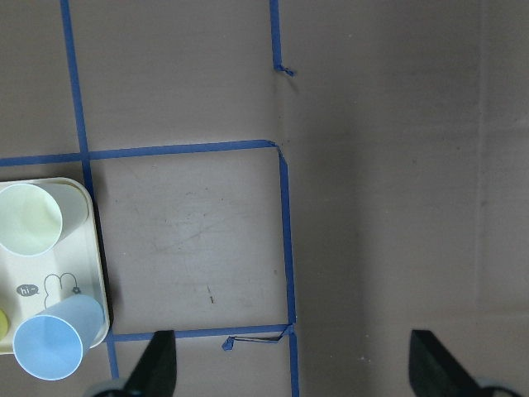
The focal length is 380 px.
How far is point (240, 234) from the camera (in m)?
0.481
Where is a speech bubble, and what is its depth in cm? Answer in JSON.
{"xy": [26, 289], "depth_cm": 49.4}
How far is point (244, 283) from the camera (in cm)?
49.1
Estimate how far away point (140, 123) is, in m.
0.460
